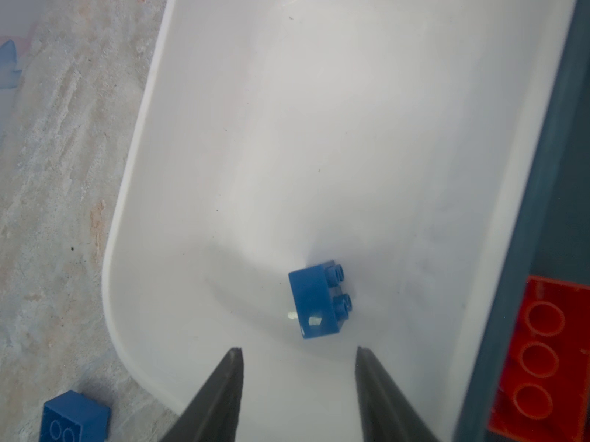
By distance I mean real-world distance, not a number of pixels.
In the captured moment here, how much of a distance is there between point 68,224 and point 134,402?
167 mm

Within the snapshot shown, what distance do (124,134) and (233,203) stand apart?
0.440 ft

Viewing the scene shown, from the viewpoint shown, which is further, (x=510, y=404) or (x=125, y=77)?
(x=125, y=77)

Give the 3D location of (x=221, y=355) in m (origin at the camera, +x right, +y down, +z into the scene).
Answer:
(-0.041, 0.072, 0.142)

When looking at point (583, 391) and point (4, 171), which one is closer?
point (583, 391)

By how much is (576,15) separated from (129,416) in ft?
1.069

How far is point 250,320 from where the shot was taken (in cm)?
16.8

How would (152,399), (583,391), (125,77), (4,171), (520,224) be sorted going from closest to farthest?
(520,224)
(583,391)
(152,399)
(125,77)
(4,171)

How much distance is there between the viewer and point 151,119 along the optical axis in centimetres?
12.9

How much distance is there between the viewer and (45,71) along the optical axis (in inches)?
10.78

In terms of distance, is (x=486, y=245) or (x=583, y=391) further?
(x=583, y=391)

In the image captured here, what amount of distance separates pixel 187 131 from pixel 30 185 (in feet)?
0.817

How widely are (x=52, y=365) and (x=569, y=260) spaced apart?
396mm

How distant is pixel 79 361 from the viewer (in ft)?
0.746

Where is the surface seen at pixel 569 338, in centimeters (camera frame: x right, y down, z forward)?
(11.1, 4.5, 9.8)

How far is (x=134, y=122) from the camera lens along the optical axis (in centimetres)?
22.4

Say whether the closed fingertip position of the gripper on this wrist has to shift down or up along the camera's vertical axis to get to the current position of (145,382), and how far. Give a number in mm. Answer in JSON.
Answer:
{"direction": "down", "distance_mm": 20}

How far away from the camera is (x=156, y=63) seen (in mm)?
126

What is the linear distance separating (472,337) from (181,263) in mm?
159

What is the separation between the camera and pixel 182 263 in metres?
0.168

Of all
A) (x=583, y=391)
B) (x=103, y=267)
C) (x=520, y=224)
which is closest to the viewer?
(x=520, y=224)

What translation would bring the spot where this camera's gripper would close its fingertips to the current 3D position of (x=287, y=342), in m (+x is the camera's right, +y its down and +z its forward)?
(-0.006, 0.023, 0.065)

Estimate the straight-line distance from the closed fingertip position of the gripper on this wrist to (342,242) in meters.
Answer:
0.074

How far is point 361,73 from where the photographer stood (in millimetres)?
153

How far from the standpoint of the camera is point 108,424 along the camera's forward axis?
0.691 feet

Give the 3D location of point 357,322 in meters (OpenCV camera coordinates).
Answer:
(0.037, 0.056, 0.145)

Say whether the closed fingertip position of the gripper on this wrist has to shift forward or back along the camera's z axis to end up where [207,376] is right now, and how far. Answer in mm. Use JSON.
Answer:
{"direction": "forward", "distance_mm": 32}
